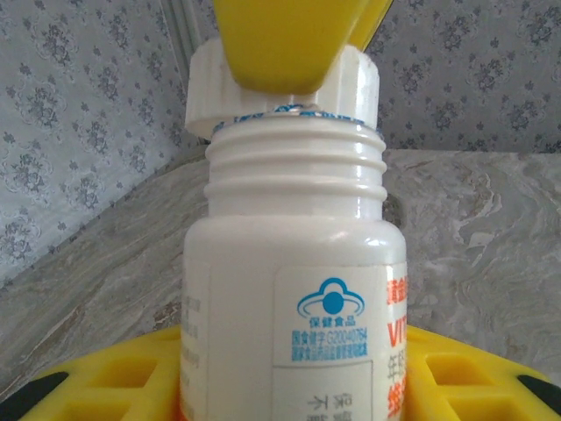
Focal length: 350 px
[request] The spot at pixel [199, 322] — depth in millimeters? A rough figure will do. Answer in a sentence.
[reply] I'd say 55mm.
[request] I need to know which of the spot at pixel [396, 153] and the white pill bottle @ [298, 289] is farther from the camera. Tell me briefly.
[reply] The spot at pixel [396, 153], by depth.
[request] Give the depth of the spot at pixel [166, 267] relative to the camera. Use millimeters. A rough figure will do. Tell me briefly.
[reply] Depth: 395mm.
[request] Is the distance from the camera to the spot at pixel [507, 109] smaller than the distance from the camera to the spot at pixel [511, 250]?
[reply] nope
[request] Give me the difference in range between the spot at pixel [48, 20] and the spot at pixel [269, 135], the first being farther. Use millimeters. A rough figure will do. Tell me briefly.
[reply] Looks like 387mm.
[request] Estimate the distance that separates the white pill bottle @ [298, 289] and the spot at pixel [507, 109]. Use millimeters. A rough figure will do. Tell me briefly.
[reply] Best guess: 645mm.
[request] How far are the spot at pixel [511, 250] and the spot at pixel [199, 322] from each other in millimeters? A rough figure will do. Tell me briefly.
[reply] Around 383mm, point to point.
